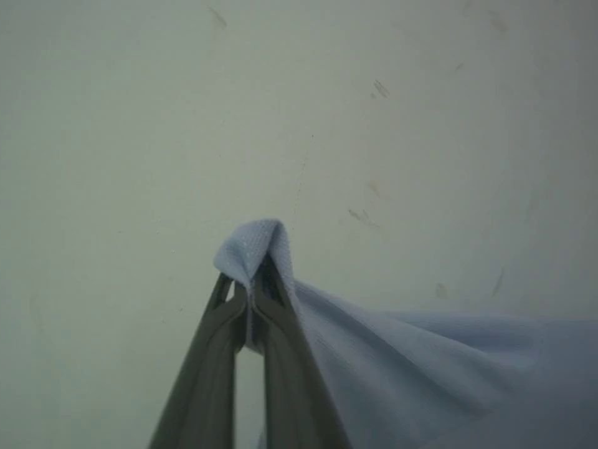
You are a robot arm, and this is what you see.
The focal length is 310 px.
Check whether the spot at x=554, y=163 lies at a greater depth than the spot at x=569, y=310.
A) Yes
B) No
B
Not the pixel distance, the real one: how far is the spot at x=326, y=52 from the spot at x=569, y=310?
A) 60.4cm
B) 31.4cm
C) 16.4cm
B
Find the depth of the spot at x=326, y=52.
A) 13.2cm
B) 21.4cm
B
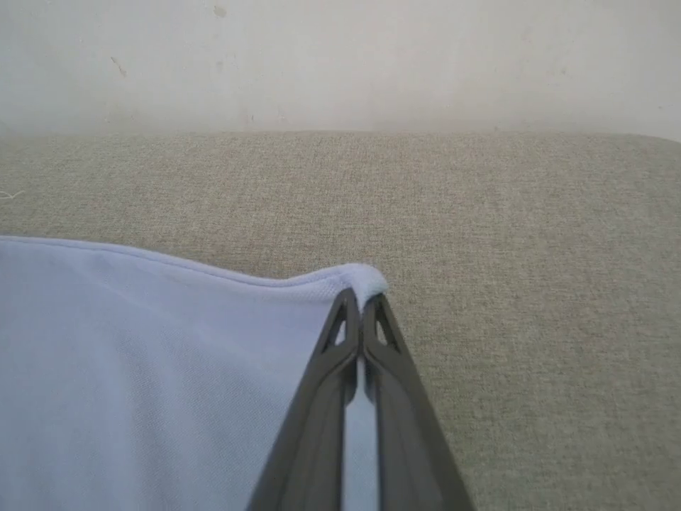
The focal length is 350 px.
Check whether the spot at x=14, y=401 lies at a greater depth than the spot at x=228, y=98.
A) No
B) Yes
A
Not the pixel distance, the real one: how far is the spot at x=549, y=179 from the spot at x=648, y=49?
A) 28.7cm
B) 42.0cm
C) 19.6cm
C
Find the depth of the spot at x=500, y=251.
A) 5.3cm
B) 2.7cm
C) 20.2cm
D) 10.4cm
C
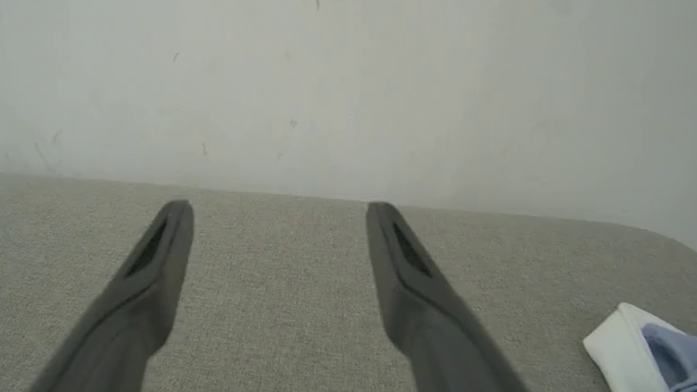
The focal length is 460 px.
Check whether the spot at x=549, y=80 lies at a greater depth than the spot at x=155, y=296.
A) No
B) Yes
B
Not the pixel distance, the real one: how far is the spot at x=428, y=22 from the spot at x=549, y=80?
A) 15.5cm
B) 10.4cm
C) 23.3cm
A
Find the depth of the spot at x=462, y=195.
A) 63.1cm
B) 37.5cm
A
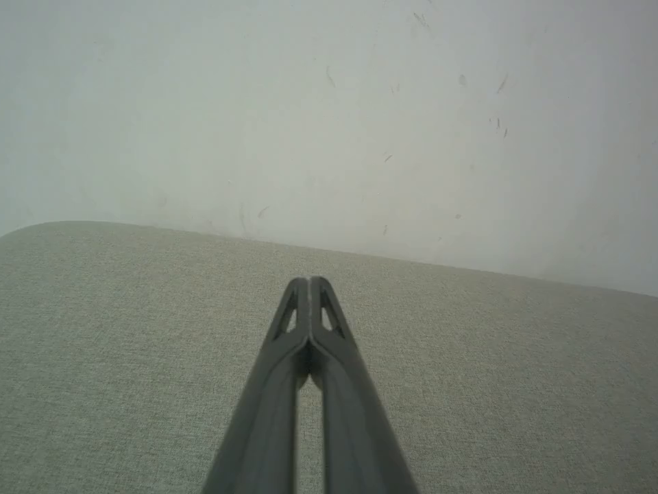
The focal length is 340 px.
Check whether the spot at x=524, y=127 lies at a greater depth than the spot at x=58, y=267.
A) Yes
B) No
A
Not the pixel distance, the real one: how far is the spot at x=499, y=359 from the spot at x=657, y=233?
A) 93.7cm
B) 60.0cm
B
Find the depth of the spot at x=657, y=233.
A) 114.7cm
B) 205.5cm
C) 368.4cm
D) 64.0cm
D
